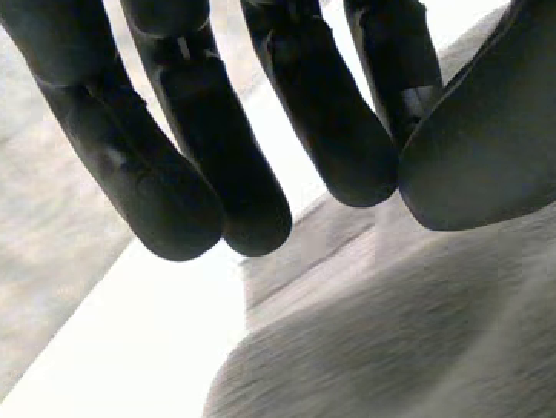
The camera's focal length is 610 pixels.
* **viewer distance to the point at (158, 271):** 585 millimetres
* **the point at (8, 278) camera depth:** 643 millimetres
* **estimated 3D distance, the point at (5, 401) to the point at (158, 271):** 204 millimetres
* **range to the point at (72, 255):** 681 millimetres
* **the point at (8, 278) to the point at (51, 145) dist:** 149 millimetres
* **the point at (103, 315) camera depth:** 595 millimetres
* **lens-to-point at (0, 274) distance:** 639 millimetres
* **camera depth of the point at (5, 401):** 610 millimetres
